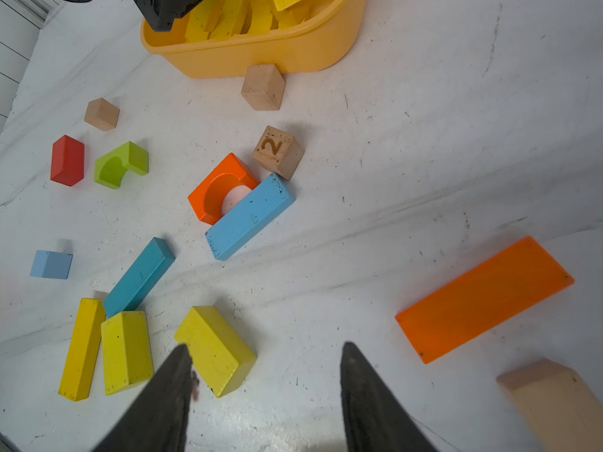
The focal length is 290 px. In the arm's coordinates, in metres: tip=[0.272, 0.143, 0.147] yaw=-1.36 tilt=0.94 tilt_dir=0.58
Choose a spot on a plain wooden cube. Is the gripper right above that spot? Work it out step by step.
Plain wooden cube: at (263, 86)
Going straight down, the gripper lands at: (345, 339)
Gap right in the picture: about -0.048 m
Gap up in the picture: about 0.201 m
Picture right, in the arm's axes = (cos(yaw), sin(yaw)) = (cos(-1.36), sin(-1.36)) = (0.209, -0.978)
Picture up, in the arm's axes = (-sin(yaw), cos(yaw)) = (0.978, 0.209)
Move = gap right * picture right + gap up * picture up = -0.048 * (0.209, -0.978) + 0.201 * (0.978, 0.209) = (0.187, 0.089) m
Goal = tip + move = (0.272, 0.143) + (0.187, 0.089) = (0.459, 0.232) m
Length of the move = sqrt(0.187^2 + 0.089^2) = 0.207 m
Lined up (within 0.02 m)? 0.207 >= 0.02, so no
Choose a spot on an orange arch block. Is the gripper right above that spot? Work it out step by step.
Orange arch block: at (221, 190)
Going straight down, the gripper lands at: (345, 339)
Gap right in the picture: about -0.104 m
Gap up in the picture: about 0.119 m
Picture right, in the arm's axes = (cos(yaw), sin(yaw)) = (cos(-1.36), sin(-1.36)) = (0.209, -0.978)
Picture up, in the arm's axes = (-sin(yaw), cos(yaw)) = (0.978, 0.209)
Move = gap right * picture right + gap up * picture up = -0.104 * (0.209, -0.978) + 0.119 * (0.978, 0.209) = (0.095, 0.127) m
Goal = tip + move = (0.272, 0.143) + (0.095, 0.127) = (0.367, 0.270) m
Length of the move = sqrt(0.095^2 + 0.127^2) = 0.159 m
Lined up (within 0.02 m)? 0.159 >= 0.02, so no
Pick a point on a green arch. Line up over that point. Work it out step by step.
Green arch: at (122, 163)
Going straight down, the gripper lands at: (345, 339)
Gap right in the picture: about -0.233 m
Gap up in the picture: about 0.168 m
Picture right, in the arm's axes = (cos(yaw), sin(yaw)) = (cos(-1.36), sin(-1.36)) = (0.209, -0.978)
Picture up, in the arm's axes = (-sin(yaw), cos(yaw)) = (0.978, 0.209)
Move = gap right * picture right + gap up * picture up = -0.233 * (0.209, -0.978) + 0.168 * (0.978, 0.209) = (0.116, 0.263) m
Goal = tip + move = (0.272, 0.143) + (0.116, 0.263) = (0.388, 0.406) m
Length of the move = sqrt(0.116^2 + 0.263^2) = 0.287 m
Lined up before the move (within 0.02 m)? 0.287 >= 0.02, so no
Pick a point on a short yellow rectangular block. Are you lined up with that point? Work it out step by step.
Short yellow rectangular block: at (216, 349)
Going straight down, the gripper lands at: (345, 339)
Gap right in the picture: about -0.092 m
Gap up in the picture: about -0.009 m
Picture right, in the arm's axes = (cos(yaw), sin(yaw)) = (cos(-1.36), sin(-1.36)) = (0.209, -0.978)
Picture up, in the arm's axes = (-sin(yaw), cos(yaw)) = (0.978, 0.209)
Move = gap right * picture right + gap up * picture up = -0.092 * (0.209, -0.978) + (-0.009) * (0.978, 0.209) = (-0.028, 0.088) m
Goal = tip + move = (0.272, 0.143) + (-0.028, 0.088) = (0.244, 0.231) m
Length of the move = sqrt((-0.028)^2 + 0.088^2) = 0.092 m
Lined up (within 0.02 m)? 0.092 >= 0.02, so no
